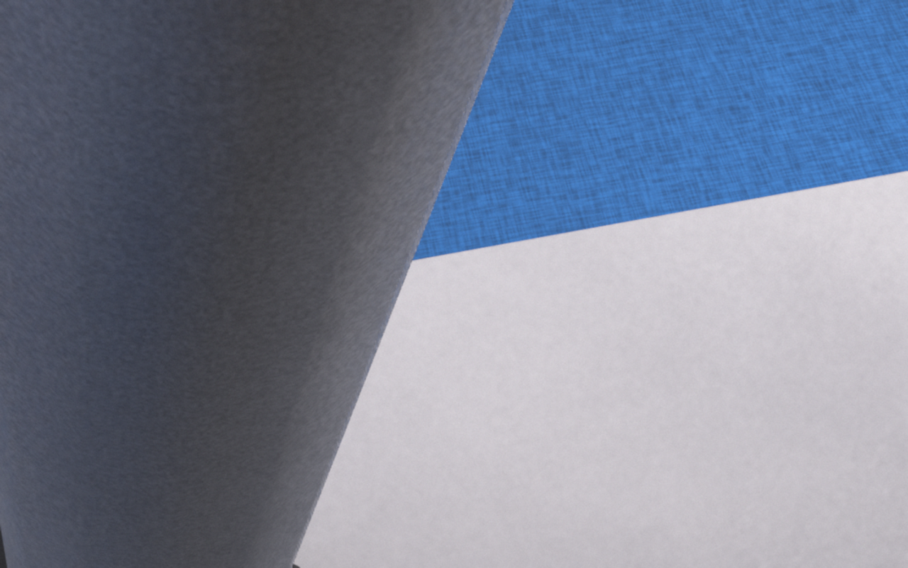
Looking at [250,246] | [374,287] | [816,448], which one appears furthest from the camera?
[816,448]

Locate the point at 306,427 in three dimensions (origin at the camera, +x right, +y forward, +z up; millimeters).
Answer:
(-24, 194, -23)

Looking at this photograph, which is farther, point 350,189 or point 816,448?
point 816,448

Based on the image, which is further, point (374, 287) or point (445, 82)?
point (374, 287)

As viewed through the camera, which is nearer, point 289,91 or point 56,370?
point 289,91

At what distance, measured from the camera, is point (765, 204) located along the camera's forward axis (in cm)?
60.7

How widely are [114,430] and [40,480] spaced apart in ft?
0.12

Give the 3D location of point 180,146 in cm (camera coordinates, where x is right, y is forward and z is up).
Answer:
(-2.8, 12.3, 1.4)

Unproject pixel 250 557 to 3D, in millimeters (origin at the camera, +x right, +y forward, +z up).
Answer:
(-39, 234, -53)

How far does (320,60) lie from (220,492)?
0.10m

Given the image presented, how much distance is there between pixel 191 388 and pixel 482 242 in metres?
1.53

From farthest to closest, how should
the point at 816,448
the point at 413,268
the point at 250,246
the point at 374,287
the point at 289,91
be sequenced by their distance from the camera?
the point at 413,268
the point at 816,448
the point at 374,287
the point at 250,246
the point at 289,91

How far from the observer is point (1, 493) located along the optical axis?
24.3 cm

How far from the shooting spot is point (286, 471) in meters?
0.21

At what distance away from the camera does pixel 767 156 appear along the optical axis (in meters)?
1.77

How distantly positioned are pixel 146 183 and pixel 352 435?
0.42 m

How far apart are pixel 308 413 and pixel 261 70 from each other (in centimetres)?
8.5

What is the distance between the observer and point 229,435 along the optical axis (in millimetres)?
182

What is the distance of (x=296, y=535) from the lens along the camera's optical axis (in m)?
0.25

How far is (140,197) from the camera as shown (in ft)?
0.43

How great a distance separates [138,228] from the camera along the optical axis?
0.447 feet

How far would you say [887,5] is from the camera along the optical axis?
1915mm

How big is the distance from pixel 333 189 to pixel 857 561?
44.1 centimetres
